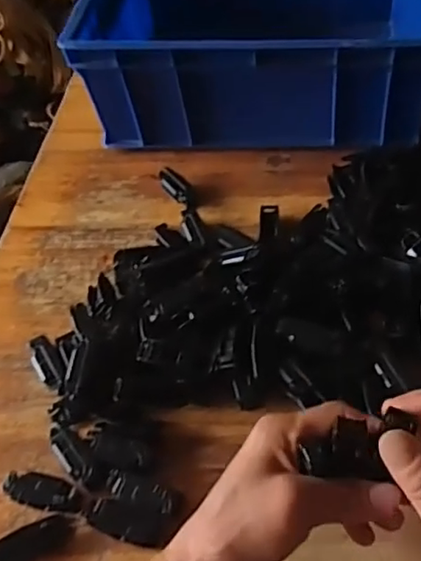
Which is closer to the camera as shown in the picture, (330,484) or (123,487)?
(330,484)

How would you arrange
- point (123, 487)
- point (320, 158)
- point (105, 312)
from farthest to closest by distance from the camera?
point (320, 158) > point (105, 312) > point (123, 487)

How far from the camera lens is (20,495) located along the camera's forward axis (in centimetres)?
40.7

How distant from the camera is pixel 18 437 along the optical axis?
1.451 feet

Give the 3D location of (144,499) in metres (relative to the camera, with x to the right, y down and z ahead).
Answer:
(-0.037, 0.134, 0.389)

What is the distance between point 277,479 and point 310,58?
0.356 meters

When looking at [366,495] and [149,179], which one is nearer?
[366,495]

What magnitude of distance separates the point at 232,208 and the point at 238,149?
3.54 inches

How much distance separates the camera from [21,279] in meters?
0.528

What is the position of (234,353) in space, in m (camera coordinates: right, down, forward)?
(0.020, 0.050, 0.420)

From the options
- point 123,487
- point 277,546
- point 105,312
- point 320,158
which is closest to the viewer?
point 277,546

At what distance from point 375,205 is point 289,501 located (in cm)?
29.6

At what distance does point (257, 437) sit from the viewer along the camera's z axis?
30.6 centimetres

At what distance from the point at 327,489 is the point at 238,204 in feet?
1.039

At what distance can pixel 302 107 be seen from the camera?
535mm

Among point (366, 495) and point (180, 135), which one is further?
point (180, 135)

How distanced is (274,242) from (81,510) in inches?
9.42

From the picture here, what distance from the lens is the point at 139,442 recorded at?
0.414m

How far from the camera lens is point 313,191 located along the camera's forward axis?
536 millimetres

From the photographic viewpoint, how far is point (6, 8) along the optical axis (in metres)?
1.326

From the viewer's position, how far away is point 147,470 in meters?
0.399

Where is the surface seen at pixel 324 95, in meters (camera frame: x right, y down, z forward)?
(0.107, -0.174, 0.518)

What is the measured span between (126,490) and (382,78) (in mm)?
387
